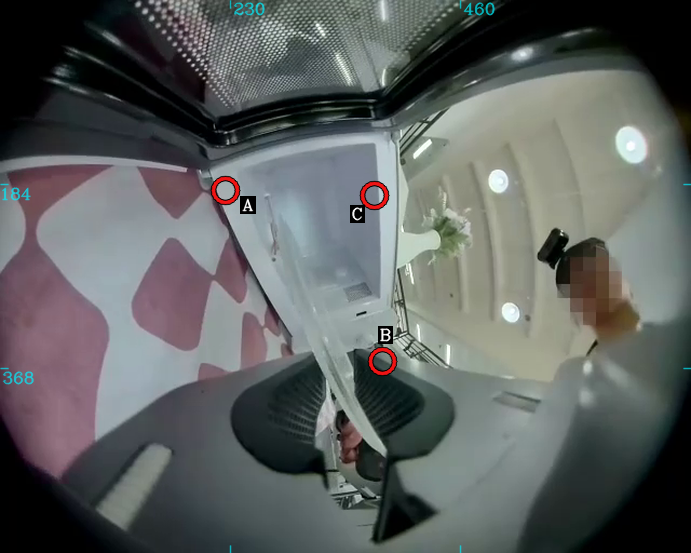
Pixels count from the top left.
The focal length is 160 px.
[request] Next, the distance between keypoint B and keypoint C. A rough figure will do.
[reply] 209 millimeters
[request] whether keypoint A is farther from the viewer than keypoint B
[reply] yes
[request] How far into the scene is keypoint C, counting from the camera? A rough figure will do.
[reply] 215 millimeters
